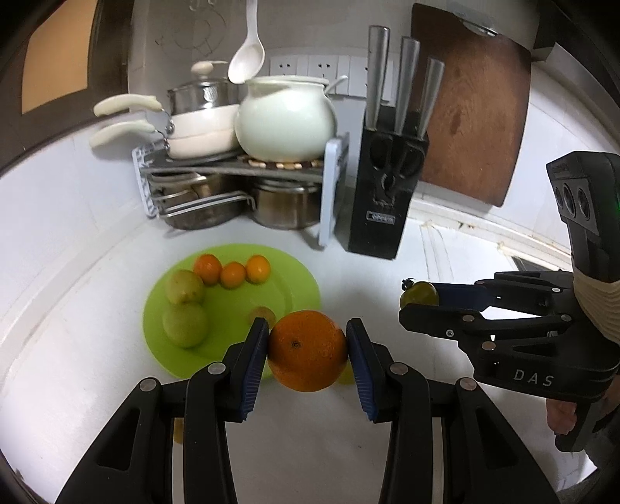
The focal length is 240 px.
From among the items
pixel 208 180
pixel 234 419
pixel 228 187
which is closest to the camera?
pixel 234 419

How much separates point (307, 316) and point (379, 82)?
251 millimetres

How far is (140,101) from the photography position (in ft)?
0.838

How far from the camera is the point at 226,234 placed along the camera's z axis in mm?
409

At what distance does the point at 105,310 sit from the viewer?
0.823ft

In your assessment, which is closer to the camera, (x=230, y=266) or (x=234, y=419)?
(x=234, y=419)

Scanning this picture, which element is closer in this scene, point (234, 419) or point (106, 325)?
point (234, 419)

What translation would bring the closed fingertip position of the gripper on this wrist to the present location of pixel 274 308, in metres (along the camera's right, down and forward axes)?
(-0.039, 0.019, 0.148)

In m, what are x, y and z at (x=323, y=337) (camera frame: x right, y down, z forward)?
(0.007, 0.034, 0.106)

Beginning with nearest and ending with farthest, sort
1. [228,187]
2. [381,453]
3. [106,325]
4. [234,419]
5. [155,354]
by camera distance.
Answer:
[234,419] < [381,453] < [155,354] < [106,325] < [228,187]

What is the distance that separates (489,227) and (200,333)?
1.954 feet

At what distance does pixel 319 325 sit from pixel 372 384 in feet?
0.141

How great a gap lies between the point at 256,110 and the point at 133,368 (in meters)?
0.351

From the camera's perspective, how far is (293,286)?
0.297 metres

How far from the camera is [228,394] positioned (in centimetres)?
6.9

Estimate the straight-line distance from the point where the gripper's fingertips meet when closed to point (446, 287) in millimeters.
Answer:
103

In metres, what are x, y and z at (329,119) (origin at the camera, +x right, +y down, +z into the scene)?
(0.031, -0.198, 0.285)

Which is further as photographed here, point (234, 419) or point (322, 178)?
point (322, 178)

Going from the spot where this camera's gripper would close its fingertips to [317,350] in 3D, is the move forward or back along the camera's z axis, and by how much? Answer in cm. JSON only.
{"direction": "back", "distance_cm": 2.8}

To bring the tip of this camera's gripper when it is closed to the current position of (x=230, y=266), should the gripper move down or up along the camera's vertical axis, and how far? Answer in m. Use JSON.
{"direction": "up", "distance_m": 0.030}

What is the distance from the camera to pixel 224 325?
0.254 meters

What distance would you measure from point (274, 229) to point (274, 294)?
0.548ft

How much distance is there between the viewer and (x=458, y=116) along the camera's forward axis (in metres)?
0.316

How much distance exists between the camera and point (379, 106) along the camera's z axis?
22.4cm

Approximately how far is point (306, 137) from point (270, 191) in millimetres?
115

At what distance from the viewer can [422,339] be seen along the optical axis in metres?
0.254

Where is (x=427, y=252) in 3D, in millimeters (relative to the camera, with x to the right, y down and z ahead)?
(218, -20, 394)
